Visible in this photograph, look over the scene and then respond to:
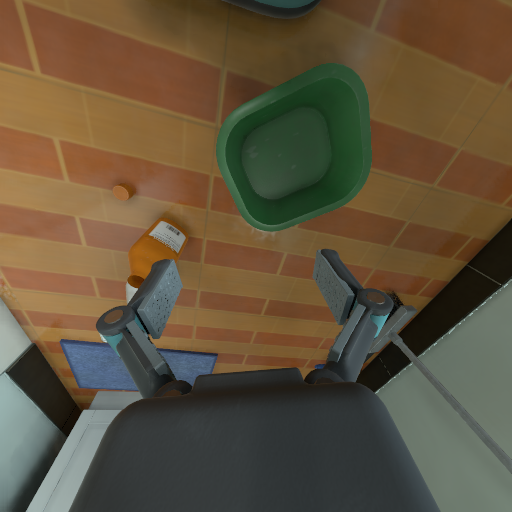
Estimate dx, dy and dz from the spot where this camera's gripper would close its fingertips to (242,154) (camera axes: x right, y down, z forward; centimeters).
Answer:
(-2.7, -25.8, 33.1)

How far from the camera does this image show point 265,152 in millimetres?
468

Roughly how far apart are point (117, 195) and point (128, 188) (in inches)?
1.26

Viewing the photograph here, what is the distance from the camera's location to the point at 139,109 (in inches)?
16.16

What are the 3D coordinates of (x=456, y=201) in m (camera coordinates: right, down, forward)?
(0.609, -0.165, 0.576)

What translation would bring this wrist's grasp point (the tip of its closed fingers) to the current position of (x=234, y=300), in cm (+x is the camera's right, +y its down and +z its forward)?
(-7.8, 16.6, 60.8)

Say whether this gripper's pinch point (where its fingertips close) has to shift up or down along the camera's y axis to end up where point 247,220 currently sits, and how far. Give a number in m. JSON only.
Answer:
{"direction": "up", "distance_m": 0.092}

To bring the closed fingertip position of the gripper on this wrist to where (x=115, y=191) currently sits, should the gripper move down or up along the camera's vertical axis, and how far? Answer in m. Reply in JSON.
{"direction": "up", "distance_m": 0.170}

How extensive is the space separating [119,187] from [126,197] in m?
0.026

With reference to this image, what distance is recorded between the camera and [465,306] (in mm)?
703

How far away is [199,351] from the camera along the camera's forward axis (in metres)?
0.915

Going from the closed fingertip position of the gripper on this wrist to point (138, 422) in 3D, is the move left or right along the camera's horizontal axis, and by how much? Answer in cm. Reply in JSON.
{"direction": "left", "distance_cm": 2.1}

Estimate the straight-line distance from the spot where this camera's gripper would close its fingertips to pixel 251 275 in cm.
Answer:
54.8

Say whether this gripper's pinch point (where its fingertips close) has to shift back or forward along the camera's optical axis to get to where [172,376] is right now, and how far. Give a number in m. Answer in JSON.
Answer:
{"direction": "back", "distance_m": 0.060}

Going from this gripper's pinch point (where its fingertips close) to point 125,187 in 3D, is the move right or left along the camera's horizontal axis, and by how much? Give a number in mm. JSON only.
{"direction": "left", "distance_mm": 322}

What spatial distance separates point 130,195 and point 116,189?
31mm

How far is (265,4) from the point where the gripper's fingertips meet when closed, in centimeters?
44.9

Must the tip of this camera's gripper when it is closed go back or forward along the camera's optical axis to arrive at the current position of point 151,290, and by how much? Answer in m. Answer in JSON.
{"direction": "back", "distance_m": 0.034}

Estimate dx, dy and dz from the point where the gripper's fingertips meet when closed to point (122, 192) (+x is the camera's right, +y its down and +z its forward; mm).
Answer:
(-330, -168, 342)

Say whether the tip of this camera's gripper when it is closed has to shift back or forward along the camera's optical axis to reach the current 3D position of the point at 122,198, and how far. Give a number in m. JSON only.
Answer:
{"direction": "forward", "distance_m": 0.350}
